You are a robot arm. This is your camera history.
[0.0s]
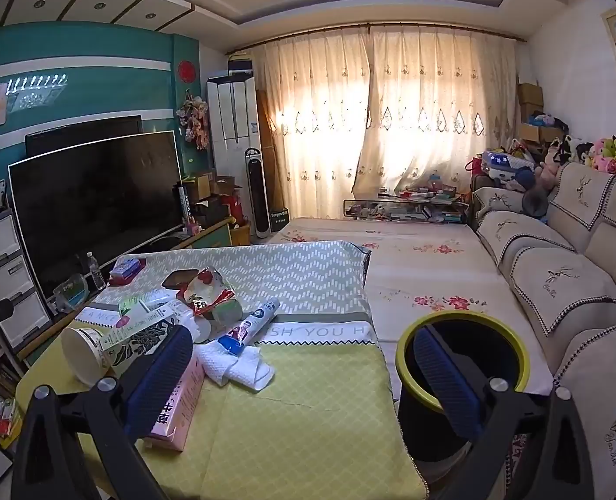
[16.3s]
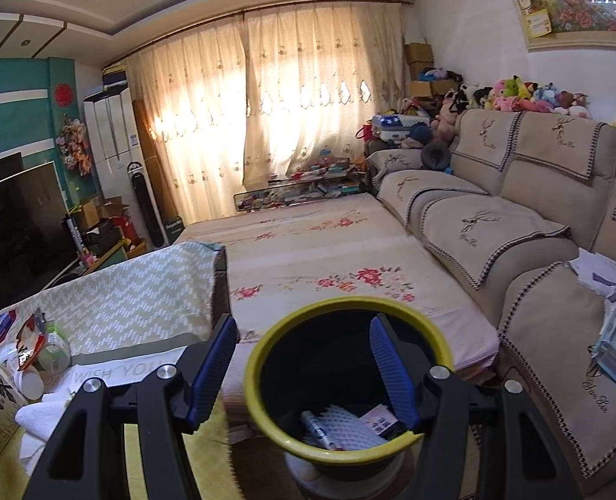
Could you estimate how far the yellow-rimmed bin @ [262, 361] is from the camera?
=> 30.1 cm
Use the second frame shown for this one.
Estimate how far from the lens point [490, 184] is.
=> 137.8 cm
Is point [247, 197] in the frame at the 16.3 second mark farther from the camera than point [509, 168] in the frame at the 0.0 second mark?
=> yes
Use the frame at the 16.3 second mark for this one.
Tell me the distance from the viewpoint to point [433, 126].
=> 194.7 cm
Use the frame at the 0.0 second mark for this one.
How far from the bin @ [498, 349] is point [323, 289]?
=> 35.5 cm
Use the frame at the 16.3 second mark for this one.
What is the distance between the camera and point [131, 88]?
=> 209.8 cm
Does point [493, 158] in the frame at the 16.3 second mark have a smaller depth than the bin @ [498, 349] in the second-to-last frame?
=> no
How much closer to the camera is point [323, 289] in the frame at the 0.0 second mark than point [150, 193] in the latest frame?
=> 168.8 cm
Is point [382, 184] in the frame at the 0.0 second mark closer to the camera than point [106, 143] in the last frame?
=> no
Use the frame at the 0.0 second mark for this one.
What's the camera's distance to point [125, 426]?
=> 4.9 cm
